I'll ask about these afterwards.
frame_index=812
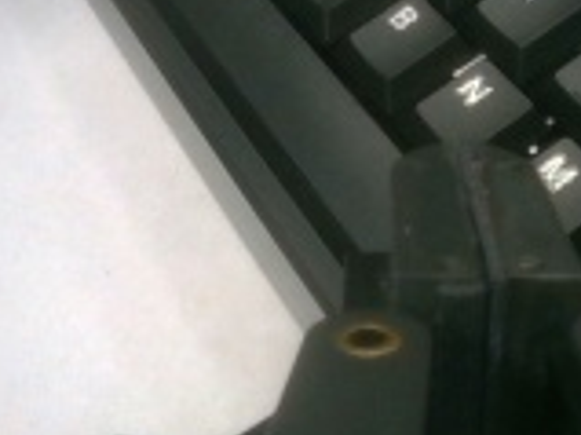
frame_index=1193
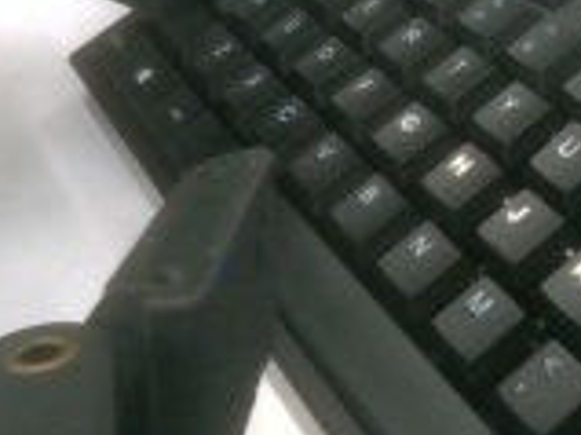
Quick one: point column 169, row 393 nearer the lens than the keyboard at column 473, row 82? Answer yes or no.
yes

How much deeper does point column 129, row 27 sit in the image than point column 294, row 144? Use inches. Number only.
2.3

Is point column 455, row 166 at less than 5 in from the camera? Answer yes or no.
no

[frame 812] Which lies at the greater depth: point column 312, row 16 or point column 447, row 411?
point column 312, row 16

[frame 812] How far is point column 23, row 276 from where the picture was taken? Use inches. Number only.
5.9

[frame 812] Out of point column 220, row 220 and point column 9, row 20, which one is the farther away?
point column 9, row 20

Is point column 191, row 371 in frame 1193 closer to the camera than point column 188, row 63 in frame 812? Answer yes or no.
yes

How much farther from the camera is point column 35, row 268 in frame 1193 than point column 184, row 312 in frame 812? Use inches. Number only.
3.7

